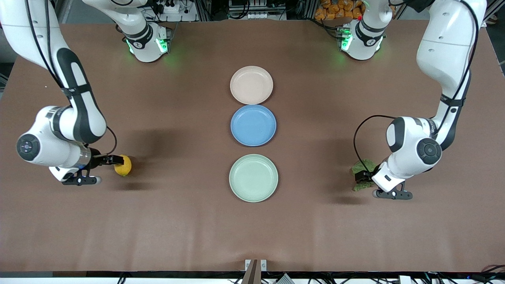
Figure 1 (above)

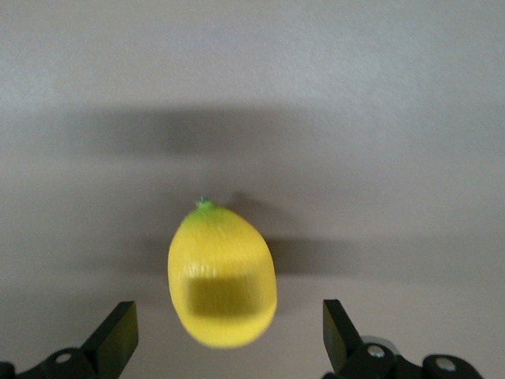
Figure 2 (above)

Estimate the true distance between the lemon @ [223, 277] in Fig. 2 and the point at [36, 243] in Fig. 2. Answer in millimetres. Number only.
162
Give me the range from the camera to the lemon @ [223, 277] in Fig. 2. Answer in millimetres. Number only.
163
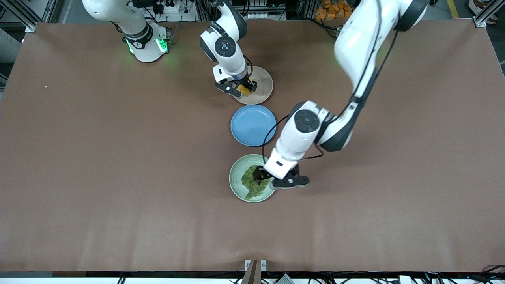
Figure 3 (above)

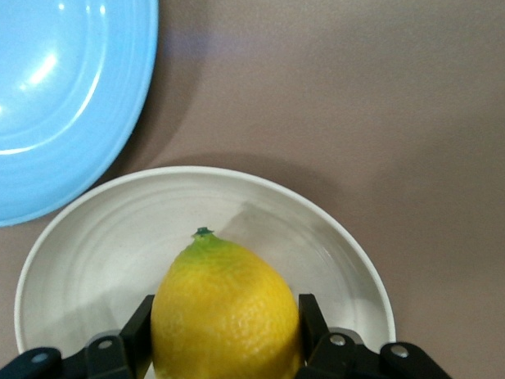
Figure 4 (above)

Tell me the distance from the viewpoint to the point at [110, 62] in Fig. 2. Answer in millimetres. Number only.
196
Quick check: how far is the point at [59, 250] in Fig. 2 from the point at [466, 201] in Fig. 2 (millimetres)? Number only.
287
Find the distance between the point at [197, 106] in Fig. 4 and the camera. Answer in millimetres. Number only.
149
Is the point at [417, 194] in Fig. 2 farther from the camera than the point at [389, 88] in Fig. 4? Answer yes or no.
Yes.
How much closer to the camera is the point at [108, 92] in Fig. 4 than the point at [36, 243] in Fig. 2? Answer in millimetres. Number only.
86
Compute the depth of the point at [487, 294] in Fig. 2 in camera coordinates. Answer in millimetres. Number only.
219
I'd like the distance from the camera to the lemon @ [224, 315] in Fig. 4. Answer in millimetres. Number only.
112
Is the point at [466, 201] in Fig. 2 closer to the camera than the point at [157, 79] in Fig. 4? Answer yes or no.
No.
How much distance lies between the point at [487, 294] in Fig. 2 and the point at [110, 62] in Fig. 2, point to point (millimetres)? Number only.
296
